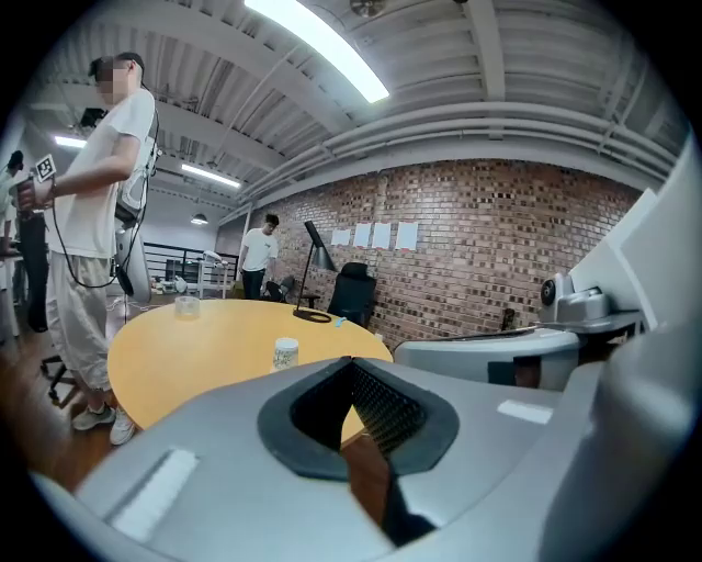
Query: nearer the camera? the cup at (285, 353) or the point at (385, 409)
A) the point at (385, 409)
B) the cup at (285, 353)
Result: A)
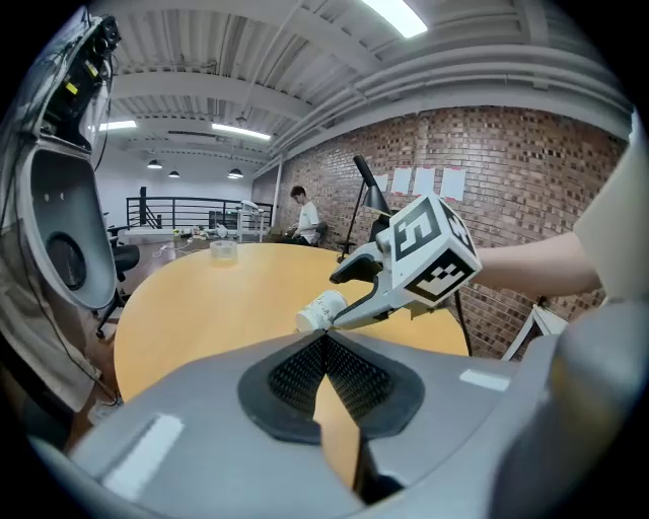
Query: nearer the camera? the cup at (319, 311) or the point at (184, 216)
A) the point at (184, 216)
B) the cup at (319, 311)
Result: B)
